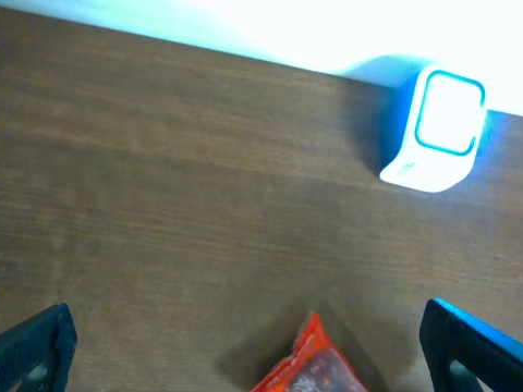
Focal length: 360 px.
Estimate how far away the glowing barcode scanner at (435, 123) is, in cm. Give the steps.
True size ≈ 13.7 cm
Opposite edges: (419, 190), (448, 71)
Size in pixels = √((448 − 419)² + (190 − 71)²) = 122 px
Distance from the camera = focal length × true size / size in pixels = 360 × 13.7 / 122 = 40.4 cm
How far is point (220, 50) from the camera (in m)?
0.442
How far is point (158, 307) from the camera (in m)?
0.350
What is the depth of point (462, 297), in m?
0.413
